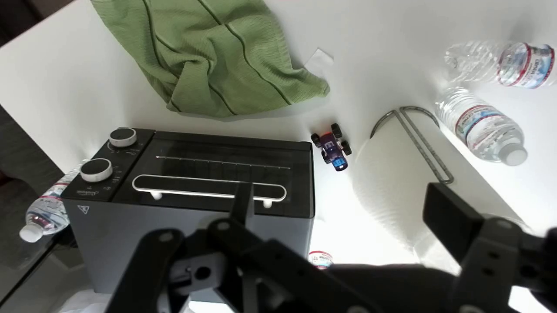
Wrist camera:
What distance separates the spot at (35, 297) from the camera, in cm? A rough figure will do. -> 157 centimeters.
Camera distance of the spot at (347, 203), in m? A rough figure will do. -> 0.67 meters.
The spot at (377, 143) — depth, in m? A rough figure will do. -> 0.55 meters.
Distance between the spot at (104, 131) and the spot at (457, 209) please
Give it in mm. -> 647 millimeters.
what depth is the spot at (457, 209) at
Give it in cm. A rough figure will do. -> 13 centimeters.
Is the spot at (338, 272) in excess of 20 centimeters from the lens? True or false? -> False.
